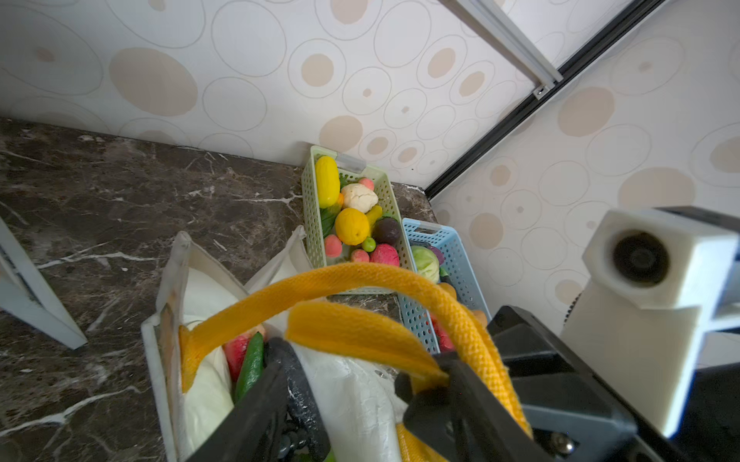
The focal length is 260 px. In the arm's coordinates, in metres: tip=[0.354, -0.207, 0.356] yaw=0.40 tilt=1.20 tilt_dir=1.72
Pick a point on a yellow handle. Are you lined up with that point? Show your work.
Yellow handle: pixel (468, 331)
Going straight down, the gripper lands at: (215, 427)
Gap right in the picture ≈ 0.025 m
Gap up in the picture ≈ 0.012 m
Picture right, in the arm's axes = (cos(yaw), sin(yaw)) = (cos(0.40), sin(0.40)) = (0.921, 0.389)
Picture up, in the arm's axes = (-sin(yaw), cos(yaw)) = (-0.389, 0.921)
Move = gap right × picture right + gap up × picture up = 0.025 × (0.921, 0.389) + 0.012 × (-0.389, 0.921) = (0.018, 0.021) m
New position = tip + move = (0.354, -0.207) + (0.018, 0.021) = (0.372, -0.186) m
Length of the move = √(0.018² + 0.021²) = 0.028 m
Lined up (within 0.02 m)? 0.028 ≥ 0.02, so no
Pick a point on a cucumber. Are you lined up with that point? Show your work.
Cucumber: pixel (255, 360)
Going straight down, the gripper lands at: (215, 427)
Gap right in the picture ≈ 0.014 m
Gap up in the picture ≈ 0.059 m
Picture right, in the arm's axes = (cos(yaw), sin(yaw)) = (cos(0.40), sin(0.40)) = (0.921, 0.389)
Picture up, in the arm's axes = (-sin(yaw), cos(yaw)) = (-0.389, 0.921)
Move = gap right × picture right + gap up × picture up = 0.014 × (0.921, 0.389) + 0.059 × (-0.389, 0.921) = (-0.010, 0.060) m
New position = tip + move = (0.354, -0.207) + (-0.010, 0.060) = (0.344, -0.147) m
Length of the move = √((-0.010)² + 0.060²) = 0.061 m
Lined up (within 0.02 m)? 0.061 ≥ 0.02, so no
